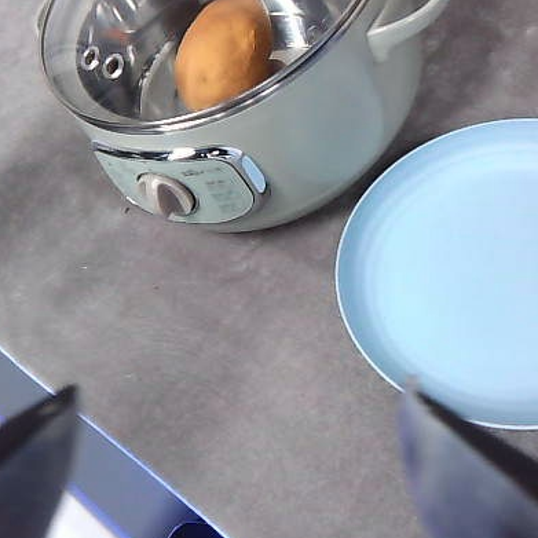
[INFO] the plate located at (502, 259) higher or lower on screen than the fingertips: higher
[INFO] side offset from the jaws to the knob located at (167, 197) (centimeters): left by 5
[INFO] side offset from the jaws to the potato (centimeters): left by 1
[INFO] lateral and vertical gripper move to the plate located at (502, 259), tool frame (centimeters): right by 16, down by 5
